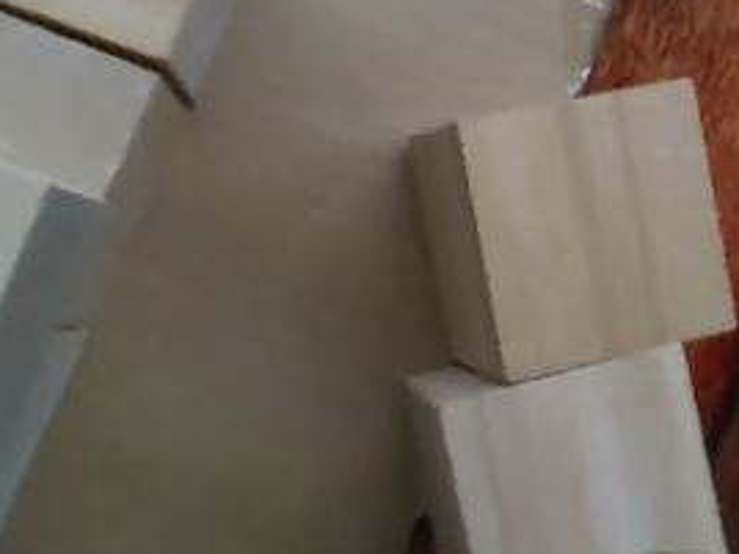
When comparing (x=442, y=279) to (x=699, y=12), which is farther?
(x=699, y=12)

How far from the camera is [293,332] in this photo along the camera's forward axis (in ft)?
1.095

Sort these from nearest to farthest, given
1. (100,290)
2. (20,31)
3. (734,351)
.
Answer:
1. (20,31)
2. (100,290)
3. (734,351)

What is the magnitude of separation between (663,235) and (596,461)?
5.4cm

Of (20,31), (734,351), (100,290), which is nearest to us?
(20,31)

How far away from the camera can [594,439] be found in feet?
0.917

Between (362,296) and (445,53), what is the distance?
0.228ft

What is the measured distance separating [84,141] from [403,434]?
11.7cm

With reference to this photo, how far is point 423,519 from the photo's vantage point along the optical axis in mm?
335

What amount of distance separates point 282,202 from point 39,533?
0.103 m

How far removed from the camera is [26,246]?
21.4cm

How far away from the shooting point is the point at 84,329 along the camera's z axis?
324 mm

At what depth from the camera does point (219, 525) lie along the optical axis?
13.11 inches

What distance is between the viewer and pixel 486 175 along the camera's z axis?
0.275m

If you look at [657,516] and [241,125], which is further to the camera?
[241,125]

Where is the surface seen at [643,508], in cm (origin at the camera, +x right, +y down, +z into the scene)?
(6.2, 5.3, 28.1)

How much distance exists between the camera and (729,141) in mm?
344

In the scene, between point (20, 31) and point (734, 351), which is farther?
point (734, 351)

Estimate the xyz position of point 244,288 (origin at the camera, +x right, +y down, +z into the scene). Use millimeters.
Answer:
(-32, 3, 333)

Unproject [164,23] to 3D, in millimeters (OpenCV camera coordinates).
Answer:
(-44, -54, 273)

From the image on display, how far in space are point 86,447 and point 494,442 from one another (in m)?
0.113

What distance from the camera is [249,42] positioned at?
334 millimetres

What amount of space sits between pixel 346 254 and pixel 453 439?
0.248 ft
